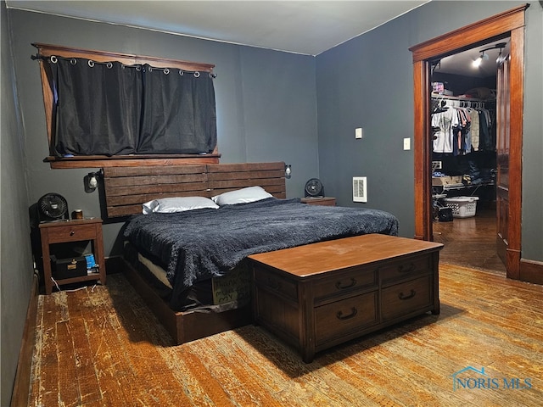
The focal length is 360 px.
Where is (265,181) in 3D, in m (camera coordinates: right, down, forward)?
(-0.07, -0.28, 4.58)

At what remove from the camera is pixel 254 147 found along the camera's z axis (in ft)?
15.3

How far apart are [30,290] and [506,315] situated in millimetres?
3251

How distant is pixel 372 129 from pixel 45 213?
3.54m

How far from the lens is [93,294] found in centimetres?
308

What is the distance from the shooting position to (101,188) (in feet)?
12.1

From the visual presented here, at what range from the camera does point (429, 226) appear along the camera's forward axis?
3.76m

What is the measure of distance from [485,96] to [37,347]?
7.56 metres

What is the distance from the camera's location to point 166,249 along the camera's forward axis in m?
2.21

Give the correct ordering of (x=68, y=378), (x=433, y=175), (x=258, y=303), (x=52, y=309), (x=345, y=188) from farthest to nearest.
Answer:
1. (x=433, y=175)
2. (x=345, y=188)
3. (x=52, y=309)
4. (x=258, y=303)
5. (x=68, y=378)

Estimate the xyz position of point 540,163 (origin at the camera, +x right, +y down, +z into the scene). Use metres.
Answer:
(2.05, -0.31, 2.75)

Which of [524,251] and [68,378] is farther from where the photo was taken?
[524,251]

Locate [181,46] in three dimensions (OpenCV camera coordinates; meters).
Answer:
(-1.03, -1.80, 4.12)

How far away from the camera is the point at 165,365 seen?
1857mm

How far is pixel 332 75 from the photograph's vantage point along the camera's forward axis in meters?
4.78

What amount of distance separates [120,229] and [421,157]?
3.22 m

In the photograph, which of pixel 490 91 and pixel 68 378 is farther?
pixel 490 91

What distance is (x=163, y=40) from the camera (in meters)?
4.01

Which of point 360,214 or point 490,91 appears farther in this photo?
point 490,91

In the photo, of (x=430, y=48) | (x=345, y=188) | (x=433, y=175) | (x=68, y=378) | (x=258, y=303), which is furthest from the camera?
(x=433, y=175)

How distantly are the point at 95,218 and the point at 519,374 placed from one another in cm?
345

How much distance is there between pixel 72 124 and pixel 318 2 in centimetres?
264

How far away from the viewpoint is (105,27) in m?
3.71
